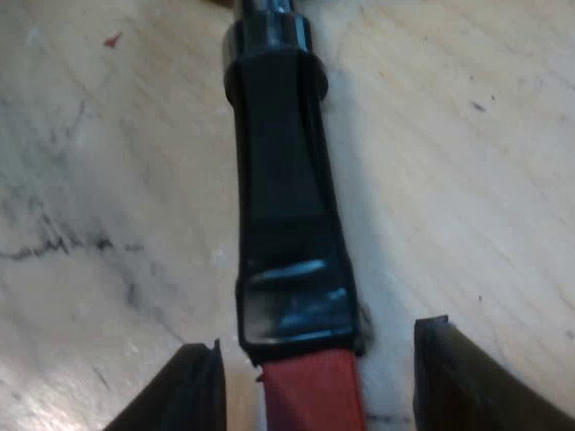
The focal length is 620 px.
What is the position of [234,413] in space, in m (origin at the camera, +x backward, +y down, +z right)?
(-0.146, 0.047, -0.012)

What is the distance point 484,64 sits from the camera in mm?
172

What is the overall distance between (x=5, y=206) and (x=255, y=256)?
78mm

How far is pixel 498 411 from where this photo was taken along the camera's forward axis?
8.3 centimetres

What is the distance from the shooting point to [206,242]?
160mm

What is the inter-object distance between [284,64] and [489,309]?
0.077 m

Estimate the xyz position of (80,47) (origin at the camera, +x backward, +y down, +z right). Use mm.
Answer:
(-183, -48, -59)

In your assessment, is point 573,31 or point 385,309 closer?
point 385,309

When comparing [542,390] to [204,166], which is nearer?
[542,390]

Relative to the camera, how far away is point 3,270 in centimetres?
16.2

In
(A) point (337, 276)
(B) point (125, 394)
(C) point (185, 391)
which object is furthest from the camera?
(B) point (125, 394)

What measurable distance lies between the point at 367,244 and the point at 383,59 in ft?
0.179

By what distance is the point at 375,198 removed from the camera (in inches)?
6.35

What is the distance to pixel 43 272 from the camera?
0.161 metres

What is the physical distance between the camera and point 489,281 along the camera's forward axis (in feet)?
0.498

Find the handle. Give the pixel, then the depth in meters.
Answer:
[282,206], 0.134 meters

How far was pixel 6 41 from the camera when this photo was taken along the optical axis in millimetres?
185

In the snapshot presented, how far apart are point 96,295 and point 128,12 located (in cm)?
8.4
